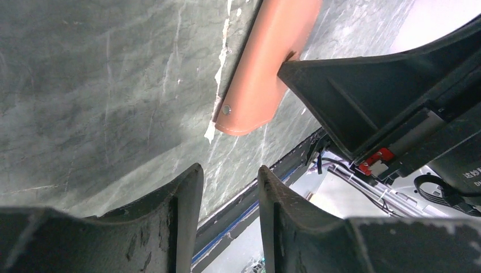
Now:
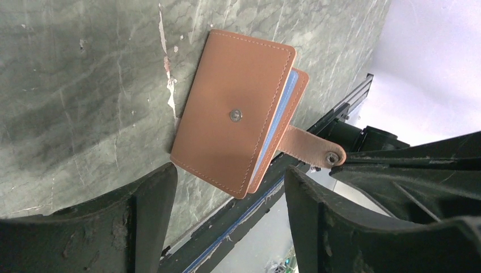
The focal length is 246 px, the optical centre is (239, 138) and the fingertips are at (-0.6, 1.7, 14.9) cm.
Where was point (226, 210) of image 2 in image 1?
[232, 206]
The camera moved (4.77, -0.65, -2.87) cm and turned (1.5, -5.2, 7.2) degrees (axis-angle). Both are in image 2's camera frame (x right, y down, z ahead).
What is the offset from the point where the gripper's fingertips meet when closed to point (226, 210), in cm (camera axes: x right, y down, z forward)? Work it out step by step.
Same point in image 1: (232, 206)
Lens distortion: small
Without the rotation = (232, 206) rotated by (-1.5, 5.2, -7.2) degrees = (263, 212)
Shift in x = 263 - 226 = 37 px
Pixels from centre = 263 - 239 = 24 px
Depth = (focal length * move right - pixels from centre * move ahead) / shift = (246 * 4.77 - 24 * (-2.87)) / 37 = (1173.42 - (-68.88)) / 37 = 1242.3 / 37 = 33.6 cm
Right of the camera ~ -1.9 cm
Down from the camera ~ 9.9 cm
From the fingertips = (right, down, depth) - fingertips = (-1.9, 9.9, 33.6) - (-0.6, 1.7, 14.9) = (-1.3, 8.2, 18.7) cm
Between the fingers? no
